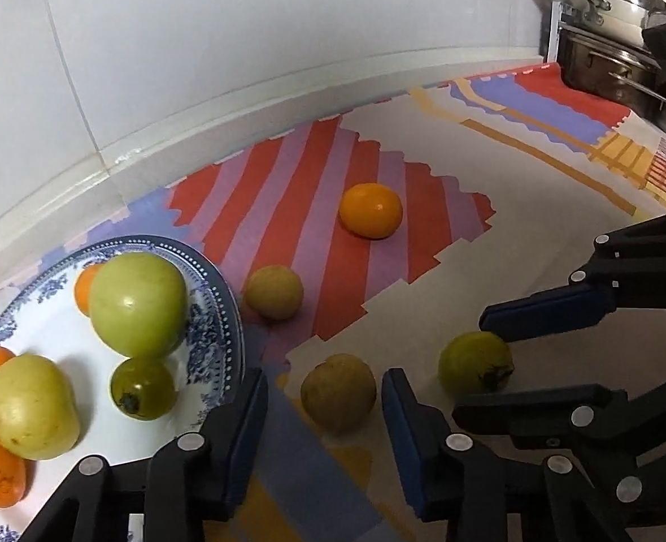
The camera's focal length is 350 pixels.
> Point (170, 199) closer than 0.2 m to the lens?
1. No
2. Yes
1
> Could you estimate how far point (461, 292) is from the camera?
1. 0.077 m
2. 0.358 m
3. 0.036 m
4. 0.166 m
4
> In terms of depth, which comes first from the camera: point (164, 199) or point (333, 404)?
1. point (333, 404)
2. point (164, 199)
1
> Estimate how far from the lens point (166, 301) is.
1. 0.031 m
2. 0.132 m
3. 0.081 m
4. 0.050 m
2
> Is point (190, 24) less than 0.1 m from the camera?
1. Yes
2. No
2
